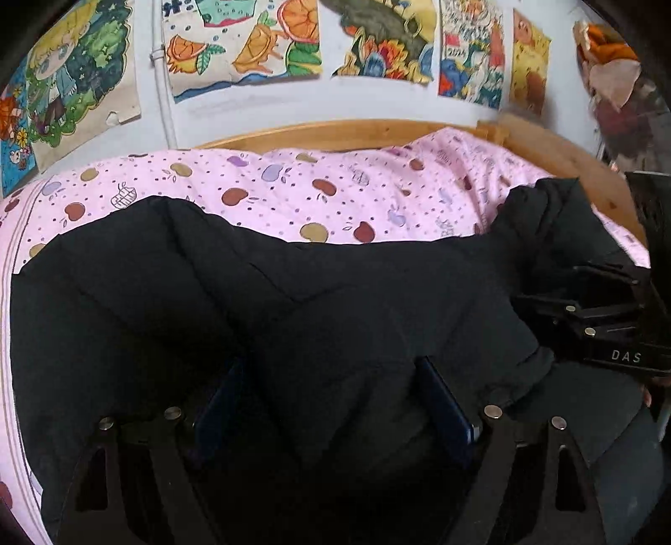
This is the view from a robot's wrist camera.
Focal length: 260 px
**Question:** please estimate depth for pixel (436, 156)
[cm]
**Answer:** 28.4 centimetres

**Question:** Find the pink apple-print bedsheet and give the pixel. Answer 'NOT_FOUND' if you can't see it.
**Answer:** (335, 196)

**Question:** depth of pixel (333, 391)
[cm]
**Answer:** 8.9 centimetres

